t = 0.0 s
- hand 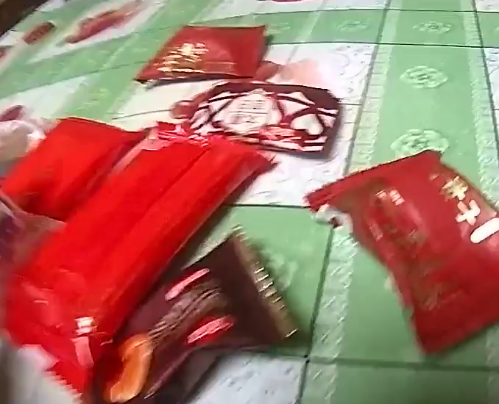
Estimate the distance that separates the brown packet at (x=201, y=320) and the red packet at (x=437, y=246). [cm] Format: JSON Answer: {"estimate_cm": 7.1}
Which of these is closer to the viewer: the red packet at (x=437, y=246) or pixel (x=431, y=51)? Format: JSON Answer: {"estimate": "red packet at (x=437, y=246)"}
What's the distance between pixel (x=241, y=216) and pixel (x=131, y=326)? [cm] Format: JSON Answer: {"estimate_cm": 5.9}
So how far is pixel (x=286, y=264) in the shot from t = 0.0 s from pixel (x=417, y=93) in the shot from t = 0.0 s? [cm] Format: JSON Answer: {"estimate_cm": 11.4}
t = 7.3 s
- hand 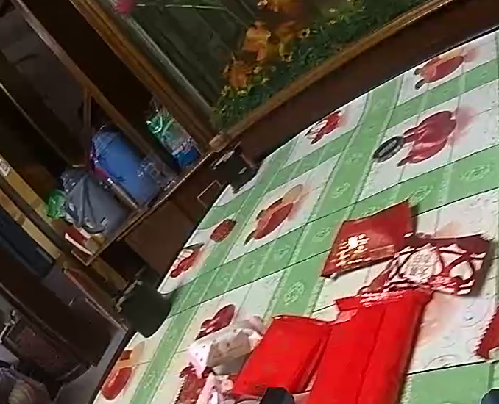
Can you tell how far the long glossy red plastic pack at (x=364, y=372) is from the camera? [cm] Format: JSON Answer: {"estimate_cm": 21.3}
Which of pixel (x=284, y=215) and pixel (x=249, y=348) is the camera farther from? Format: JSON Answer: {"estimate": "pixel (x=284, y=215)"}
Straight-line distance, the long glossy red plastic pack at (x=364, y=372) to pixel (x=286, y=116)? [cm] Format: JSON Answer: {"estimate_cm": 134.9}
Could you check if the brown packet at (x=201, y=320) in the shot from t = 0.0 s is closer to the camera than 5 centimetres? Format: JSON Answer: {"estimate": false}
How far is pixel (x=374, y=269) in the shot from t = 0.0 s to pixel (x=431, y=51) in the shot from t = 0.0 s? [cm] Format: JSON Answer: {"estimate_cm": 15.6}
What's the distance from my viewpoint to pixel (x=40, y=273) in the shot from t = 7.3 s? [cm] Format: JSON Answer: {"estimate_cm": 395.0}
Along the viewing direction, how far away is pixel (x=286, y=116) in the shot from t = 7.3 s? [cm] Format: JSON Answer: {"estimate_cm": 150.8}
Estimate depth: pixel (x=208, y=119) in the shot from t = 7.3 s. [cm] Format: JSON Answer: {"estimate_cm": 171.9}
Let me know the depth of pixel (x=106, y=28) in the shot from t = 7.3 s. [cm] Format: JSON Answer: {"estimate_cm": 158.0}
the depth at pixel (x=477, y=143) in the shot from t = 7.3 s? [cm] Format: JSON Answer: {"estimate_cm": 33.2}
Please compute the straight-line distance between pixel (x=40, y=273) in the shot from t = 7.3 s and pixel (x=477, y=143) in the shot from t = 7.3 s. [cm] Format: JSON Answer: {"estimate_cm": 427.7}
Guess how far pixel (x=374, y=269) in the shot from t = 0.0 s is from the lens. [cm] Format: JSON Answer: {"estimate_cm": 14.1}
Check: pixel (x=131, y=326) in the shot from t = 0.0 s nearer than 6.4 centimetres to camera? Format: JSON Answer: {"estimate": false}
